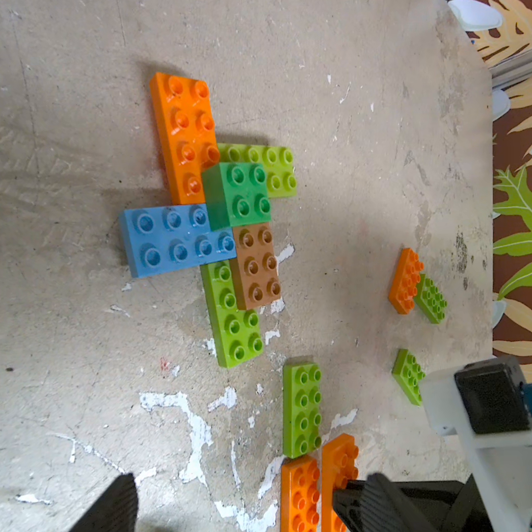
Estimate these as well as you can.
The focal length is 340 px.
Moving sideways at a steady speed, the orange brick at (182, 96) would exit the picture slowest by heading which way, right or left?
right
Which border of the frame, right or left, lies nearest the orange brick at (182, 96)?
left
